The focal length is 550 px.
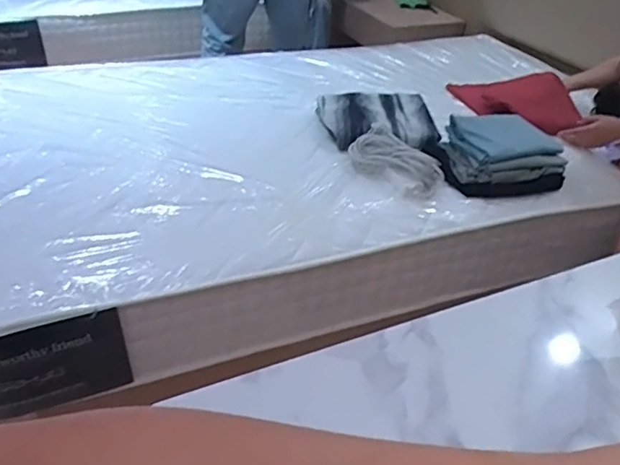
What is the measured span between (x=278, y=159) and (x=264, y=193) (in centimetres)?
33.7

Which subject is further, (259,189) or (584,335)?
(259,189)

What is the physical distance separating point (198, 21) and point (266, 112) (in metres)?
0.96

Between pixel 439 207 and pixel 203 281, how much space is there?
0.57 m

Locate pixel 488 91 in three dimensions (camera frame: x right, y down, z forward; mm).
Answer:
(555, -438, 1723)

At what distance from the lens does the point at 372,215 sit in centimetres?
126.8

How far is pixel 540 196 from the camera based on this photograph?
55.19 inches

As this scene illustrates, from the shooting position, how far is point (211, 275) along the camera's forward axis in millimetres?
1073

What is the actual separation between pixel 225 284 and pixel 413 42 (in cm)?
161.8

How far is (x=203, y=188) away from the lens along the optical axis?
4.300 feet

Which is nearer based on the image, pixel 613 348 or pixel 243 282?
pixel 613 348

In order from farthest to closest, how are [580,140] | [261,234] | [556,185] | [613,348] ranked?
[580,140] > [556,185] > [261,234] > [613,348]

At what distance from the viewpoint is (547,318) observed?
0.42 meters

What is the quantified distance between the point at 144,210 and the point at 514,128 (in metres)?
0.92

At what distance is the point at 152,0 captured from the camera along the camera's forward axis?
2495mm

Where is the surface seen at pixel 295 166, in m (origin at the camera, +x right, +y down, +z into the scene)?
(-0.042, -0.191, 1.599)

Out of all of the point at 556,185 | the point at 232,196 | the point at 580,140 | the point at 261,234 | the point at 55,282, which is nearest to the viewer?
the point at 55,282

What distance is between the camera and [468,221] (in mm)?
1292

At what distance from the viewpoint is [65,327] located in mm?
972

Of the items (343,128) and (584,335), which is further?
(343,128)

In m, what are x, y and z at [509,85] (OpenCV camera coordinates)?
(0.617, -0.453, 1.714)

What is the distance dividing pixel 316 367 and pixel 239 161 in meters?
1.25

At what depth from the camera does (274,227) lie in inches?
46.17
